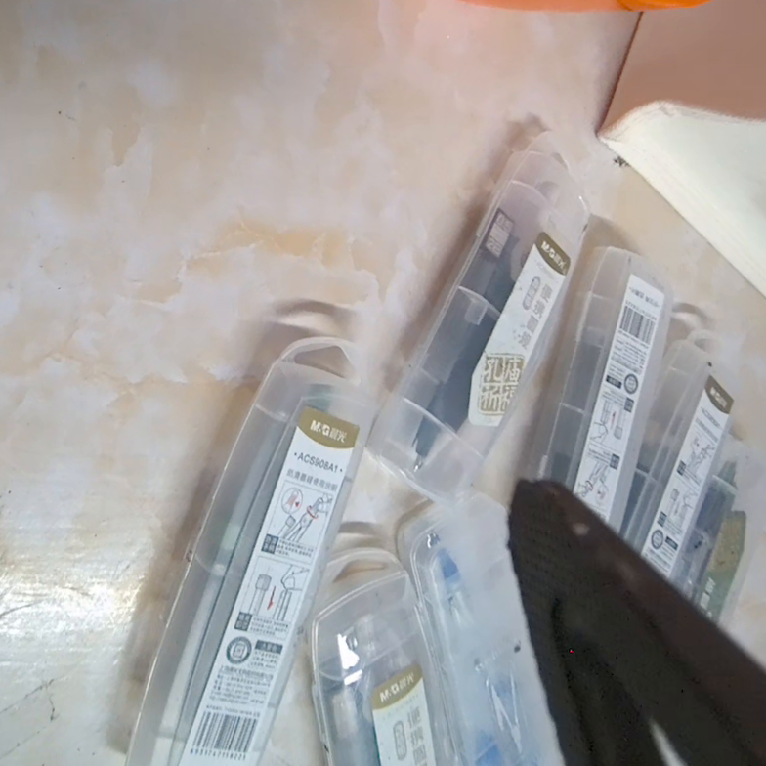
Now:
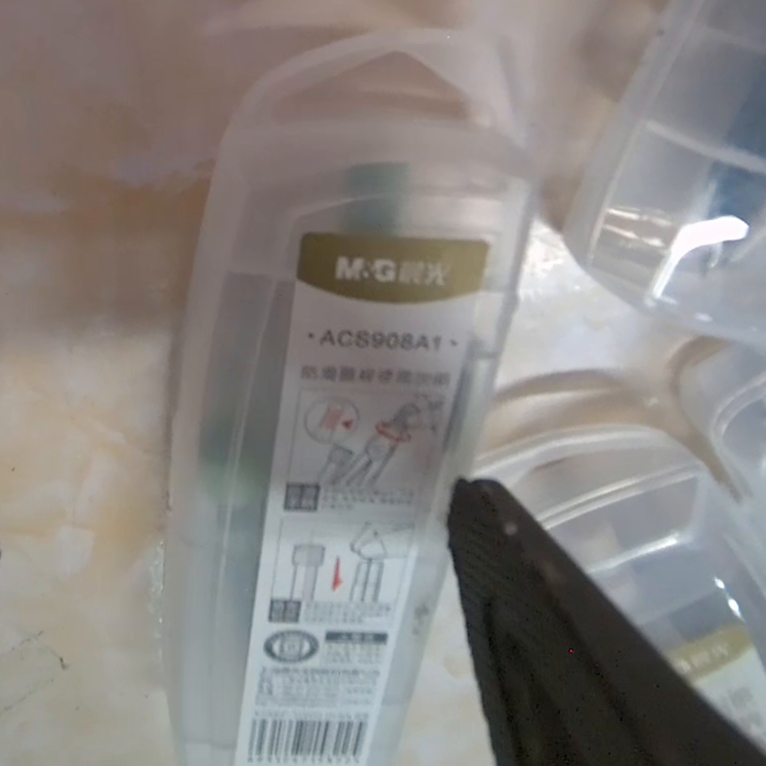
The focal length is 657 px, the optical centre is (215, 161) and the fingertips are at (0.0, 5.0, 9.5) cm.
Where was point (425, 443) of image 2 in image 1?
[322, 520]
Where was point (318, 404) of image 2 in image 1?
[289, 490]
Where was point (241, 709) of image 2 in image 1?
[202, 701]
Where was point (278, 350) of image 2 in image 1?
[282, 458]
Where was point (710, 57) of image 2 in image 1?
[422, 379]
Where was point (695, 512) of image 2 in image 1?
[404, 595]
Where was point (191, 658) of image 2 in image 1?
[186, 656]
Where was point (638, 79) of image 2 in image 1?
[401, 383]
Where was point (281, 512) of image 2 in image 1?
[259, 552]
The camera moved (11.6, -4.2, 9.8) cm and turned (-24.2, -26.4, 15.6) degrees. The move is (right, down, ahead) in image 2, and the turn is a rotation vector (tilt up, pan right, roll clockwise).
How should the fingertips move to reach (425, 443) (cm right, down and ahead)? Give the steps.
In image 1: (322, 520)
Lens distortion: small
With the camera's turn undone = (322, 520) rotated by (24.2, 26.4, -15.6) degrees = (718, 164)
Disparity in x = 718 − 425 = 293 px
Pixels from centre = 718 − 215 = 503 px
Depth = (focal length × move right − pixels from centre × move ahead) ÷ disparity = (657 × 11.6 − 503 × 9.8) ÷ 293 = (7621.2 − 4929.4) ÷ 293 = 2691.8 ÷ 293 = 9.2 cm
Right of the camera ≈ 2.9 cm
Down from the camera ≈ 3.7 cm
Offset = (right, down, depth) − fingertips = (2.9, 3.7, 9.2) − (0.0, 5.0, 9.5) = (2.9, -1.3, -0.3) cm
Would closing now pinch that exact spot? maybe
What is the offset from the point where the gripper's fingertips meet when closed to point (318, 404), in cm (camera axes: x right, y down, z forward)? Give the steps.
In image 1: (289, 490)
Lens distortion: small
With the camera's turn undone = (289, 490) rotated by (24.2, 26.4, -15.6) degrees = (671, 141)
Disparity in x = 671 − 318 = 353 px
Pixels from centre = 671 − 215 = 456 px
Depth = (focal length × move right − pixels from centre × move ahead) ÷ disparity = (657 × 11.6 − 456 × 9.8) ÷ 353 = (7621.2 − 4468.8) ÷ 353 = 3152.4 ÷ 353 = 8.9 cm
Right of the camera ≈ 1.4 cm
Down from the camera ≈ 3.1 cm
Offset = (right, down, depth) − fingertips = (1.4, 3.1, 8.9) − (0.0, 5.0, 9.5) = (1.4, -1.9, -0.6) cm
Would closing now pinch that exact spot? no
